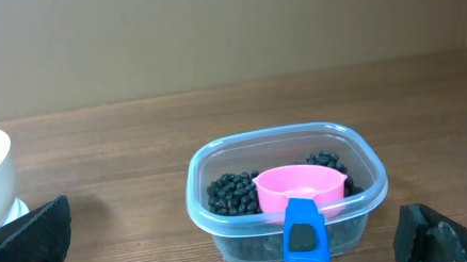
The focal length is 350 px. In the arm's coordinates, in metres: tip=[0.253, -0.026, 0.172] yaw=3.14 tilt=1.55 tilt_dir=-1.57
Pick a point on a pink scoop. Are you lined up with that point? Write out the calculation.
Pink scoop: pixel (302, 180)
Where the gripper would land if it went straight down: below the image
Error right in the image ~ 0.040 m
Error up in the image ~ 0.179 m
Image right, in the arm's axes = (cos(yaw), sin(yaw)) = (cos(3.14), sin(3.14)) = (-1.000, 0.002)
Image up, in the arm's axes = (-sin(yaw), cos(yaw)) = (-0.002, -1.000)
Move = error right * image right + error up * image up = 0.040 * (-1.000, 0.002) + 0.179 * (-0.002, -1.000) = (-0.040, -0.179) m
Target = tip + move = (0.253, -0.026) + (-0.040, -0.179) = (0.213, -0.205) m
Length of the move = sqrt((-0.040)**2 + (-0.179)**2) = 0.183 m
Lined up (within 0.02 m)? 0.183 >= 0.02, so no
